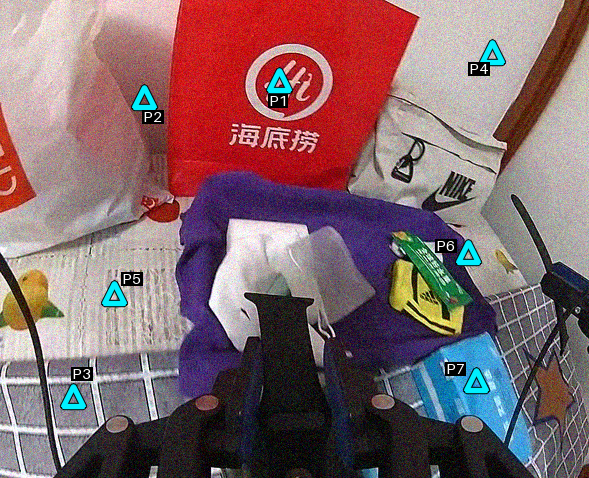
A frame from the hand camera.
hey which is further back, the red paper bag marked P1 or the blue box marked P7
The red paper bag, it's more distant.
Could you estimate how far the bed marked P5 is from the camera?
Around 23.6cm.
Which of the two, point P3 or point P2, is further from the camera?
point P2
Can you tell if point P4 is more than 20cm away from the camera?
Yes
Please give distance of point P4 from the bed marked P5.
Just about 75.3cm.
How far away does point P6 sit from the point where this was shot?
Roughly 45.8cm.
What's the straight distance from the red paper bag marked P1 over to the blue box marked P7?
About 33.9cm apart.
